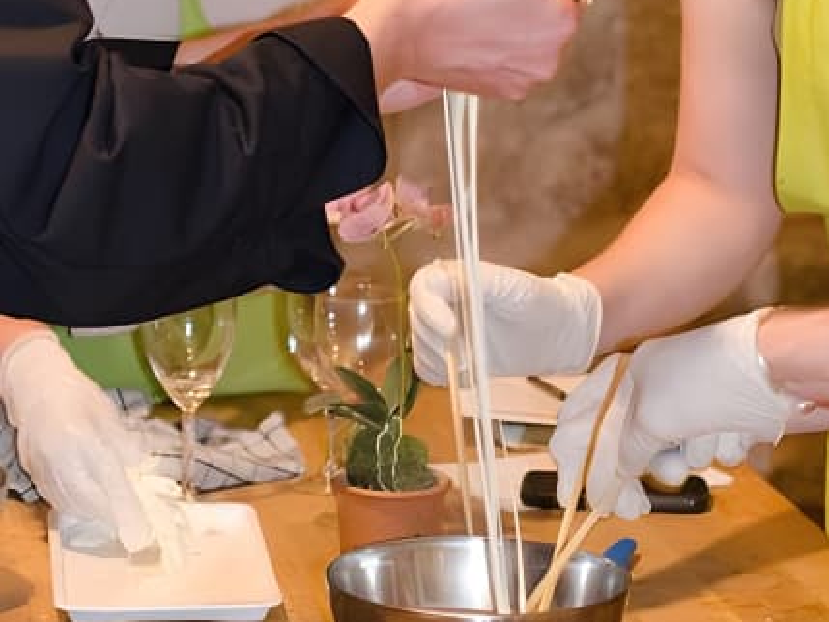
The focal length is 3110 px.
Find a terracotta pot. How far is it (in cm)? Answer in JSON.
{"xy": [389, 512], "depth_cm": 247.8}
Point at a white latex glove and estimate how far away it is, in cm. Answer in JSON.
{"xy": [669, 414], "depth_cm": 231.7}
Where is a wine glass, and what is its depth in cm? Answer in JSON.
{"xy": [190, 364], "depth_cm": 268.9}
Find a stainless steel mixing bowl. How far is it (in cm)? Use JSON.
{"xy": [458, 601], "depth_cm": 228.8}
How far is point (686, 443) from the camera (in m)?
2.397
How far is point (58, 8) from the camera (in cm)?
210.6
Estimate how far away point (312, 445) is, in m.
2.907
